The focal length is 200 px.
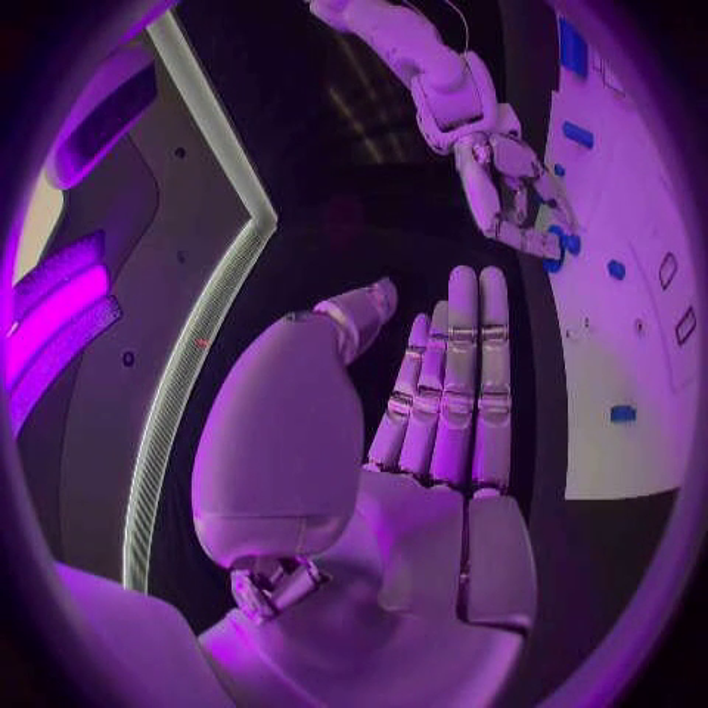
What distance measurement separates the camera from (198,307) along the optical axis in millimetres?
968

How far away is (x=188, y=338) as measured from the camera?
910 millimetres

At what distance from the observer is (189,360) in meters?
0.909

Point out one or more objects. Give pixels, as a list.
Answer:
- board (620, 354)

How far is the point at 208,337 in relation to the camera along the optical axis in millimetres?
1025

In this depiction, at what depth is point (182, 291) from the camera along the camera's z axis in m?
0.873
